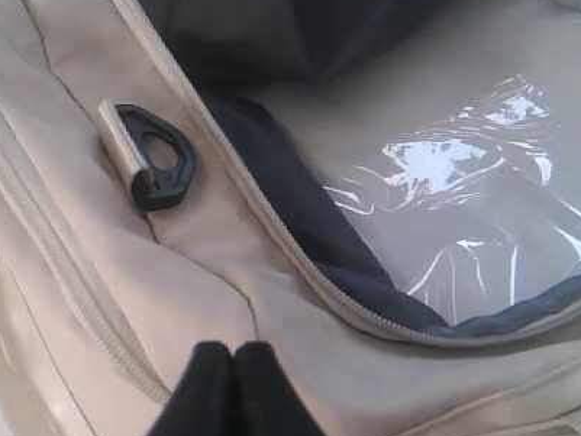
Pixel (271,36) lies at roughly 335 millimetres from the camera.
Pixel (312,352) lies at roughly 196 millimetres from the camera.
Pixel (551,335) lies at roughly 244 millimetres from the camera.
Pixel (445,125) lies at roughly 407 millimetres from the camera.
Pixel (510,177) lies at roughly 381 millimetres from the camera.
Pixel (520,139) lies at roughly 394 millimetres from the camera.
